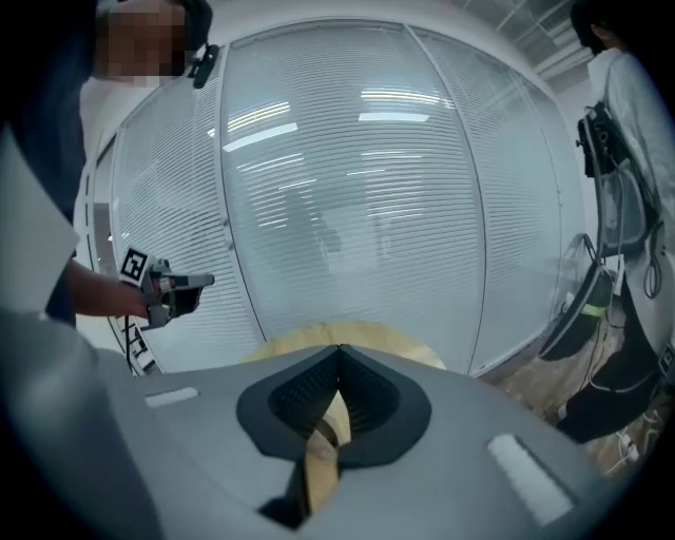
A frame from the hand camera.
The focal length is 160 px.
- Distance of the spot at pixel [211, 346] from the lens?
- 26.2in
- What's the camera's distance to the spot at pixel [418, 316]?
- 24.5in
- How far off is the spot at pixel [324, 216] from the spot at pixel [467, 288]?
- 27.2in
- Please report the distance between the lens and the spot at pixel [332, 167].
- 19.8in
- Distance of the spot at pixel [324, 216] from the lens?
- 21.2in
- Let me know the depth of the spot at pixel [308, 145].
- 19.1in
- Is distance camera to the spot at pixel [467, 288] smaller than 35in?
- yes
